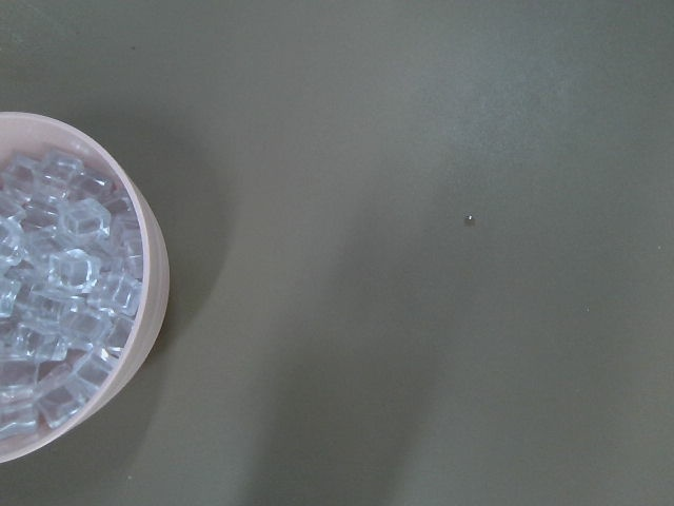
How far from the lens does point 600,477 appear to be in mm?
308

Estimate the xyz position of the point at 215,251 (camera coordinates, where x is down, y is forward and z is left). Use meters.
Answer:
(0.000, 0.364, 0.092)

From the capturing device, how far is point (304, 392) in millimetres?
339

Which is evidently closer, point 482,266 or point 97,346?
point 97,346

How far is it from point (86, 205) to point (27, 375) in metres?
0.112

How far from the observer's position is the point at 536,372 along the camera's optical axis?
0.324 metres

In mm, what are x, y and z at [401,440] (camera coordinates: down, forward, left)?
(126, 326, -43)

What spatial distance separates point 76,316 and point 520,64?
353 mm

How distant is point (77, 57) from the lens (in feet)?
1.335

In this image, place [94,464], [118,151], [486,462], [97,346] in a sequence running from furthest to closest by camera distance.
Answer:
1. [118,151]
2. [94,464]
3. [486,462]
4. [97,346]

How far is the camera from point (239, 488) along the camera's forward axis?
333mm

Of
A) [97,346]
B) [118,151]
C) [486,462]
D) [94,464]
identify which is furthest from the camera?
[118,151]

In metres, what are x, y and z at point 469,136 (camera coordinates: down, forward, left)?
(-0.084, 0.357, -0.096)

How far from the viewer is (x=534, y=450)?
1.035 ft

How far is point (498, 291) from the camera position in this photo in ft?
1.101

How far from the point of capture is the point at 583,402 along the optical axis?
317mm

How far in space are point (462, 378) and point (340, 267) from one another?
0.372 feet

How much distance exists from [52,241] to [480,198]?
289 mm

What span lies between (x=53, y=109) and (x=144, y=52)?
8.9 centimetres

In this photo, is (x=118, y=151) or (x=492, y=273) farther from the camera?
(x=118, y=151)

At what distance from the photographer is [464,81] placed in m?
0.365

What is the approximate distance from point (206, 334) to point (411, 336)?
0.482ft
